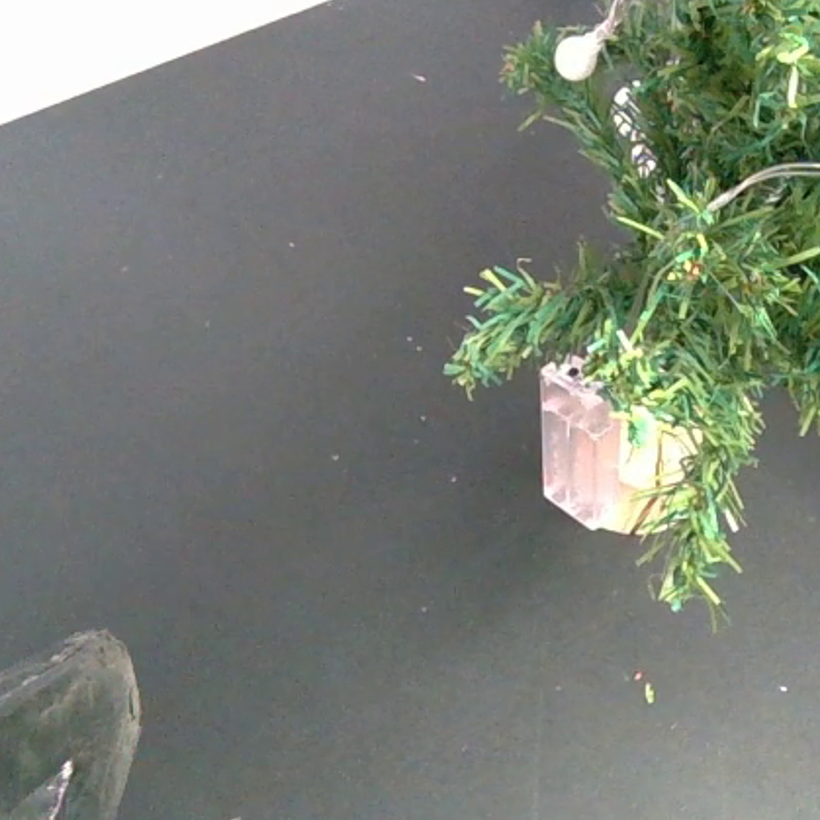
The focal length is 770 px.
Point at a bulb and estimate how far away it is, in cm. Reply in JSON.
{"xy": [576, 57], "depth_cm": 26.0}
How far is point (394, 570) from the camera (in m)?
0.397
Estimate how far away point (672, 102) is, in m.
0.231
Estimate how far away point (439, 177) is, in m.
0.579
